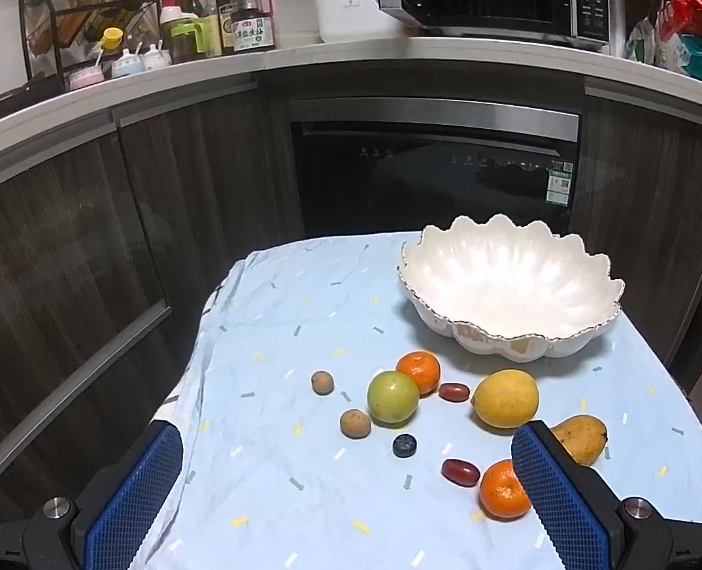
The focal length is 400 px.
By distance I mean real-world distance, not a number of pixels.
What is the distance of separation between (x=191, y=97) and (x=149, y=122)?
10.6 centimetres

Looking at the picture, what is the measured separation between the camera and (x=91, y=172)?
1.584 ft

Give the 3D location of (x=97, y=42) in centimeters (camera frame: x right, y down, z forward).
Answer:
(-66.0, -65.3, 75.7)

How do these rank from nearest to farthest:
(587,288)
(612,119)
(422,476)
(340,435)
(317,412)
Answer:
(422,476) → (340,435) → (317,412) → (587,288) → (612,119)

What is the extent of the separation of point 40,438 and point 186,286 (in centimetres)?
39.1

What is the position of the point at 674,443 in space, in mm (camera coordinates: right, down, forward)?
(326, 152, 281)

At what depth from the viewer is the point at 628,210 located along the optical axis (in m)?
0.607

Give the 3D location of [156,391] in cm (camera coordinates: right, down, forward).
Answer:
(-36.8, 19.8, 67.7)

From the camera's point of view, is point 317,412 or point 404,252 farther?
point 404,252

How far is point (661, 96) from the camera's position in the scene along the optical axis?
47.0 cm

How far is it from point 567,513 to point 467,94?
2.348 ft

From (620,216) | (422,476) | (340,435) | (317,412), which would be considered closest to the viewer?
(422,476)

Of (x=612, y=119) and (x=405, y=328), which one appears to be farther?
(x=612, y=119)

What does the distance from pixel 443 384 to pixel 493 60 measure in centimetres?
52.9

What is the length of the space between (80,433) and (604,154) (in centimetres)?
101.3

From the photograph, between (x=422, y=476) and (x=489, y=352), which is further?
(x=489, y=352)

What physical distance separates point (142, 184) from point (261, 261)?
24.0 centimetres

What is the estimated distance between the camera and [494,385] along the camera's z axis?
333 mm

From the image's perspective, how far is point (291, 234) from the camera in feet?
3.214

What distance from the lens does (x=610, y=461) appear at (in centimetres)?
28.7

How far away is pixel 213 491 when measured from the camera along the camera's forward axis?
0.300m

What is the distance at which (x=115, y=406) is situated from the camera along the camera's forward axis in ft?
1.922

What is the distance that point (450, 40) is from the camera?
578 mm
